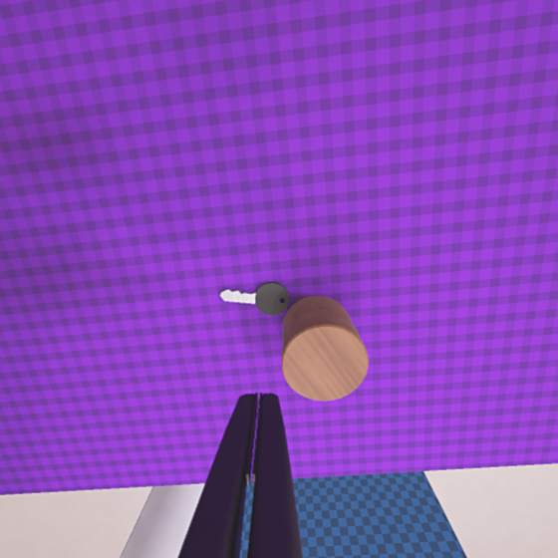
Teleop check — nudging the hand 5 centimetres forward, would it still be short of the key?
=> yes
Work out how far the gripper fingertips are from the cylinder. Roughly is fine. Use a full sentence.
=> The cylinder is located 7 centimetres from the end effector's fingertips.
Distance of the point at (197, 142) from the gripper fingertips? Roughly is fine. Use a full sentence.
=> The point at (197, 142) sits 16 centimetres from the gripper's fingertips.
The point at (376, 140): left or right of the hand? Use a full sentence.
=> Measured against the claw, the point at (376, 140) lies right.
does the point at (269, 28) fall within 10 centimetres of gripper tips
=> no
what's the forward distance to the point at (376, 140) from the fingertips along the gripper's axis
Roughly is fine. Use a full sentence.
=> Depth-wise, along the approach, the point at (376, 140) lies in front of the fingers by 11 centimetres.
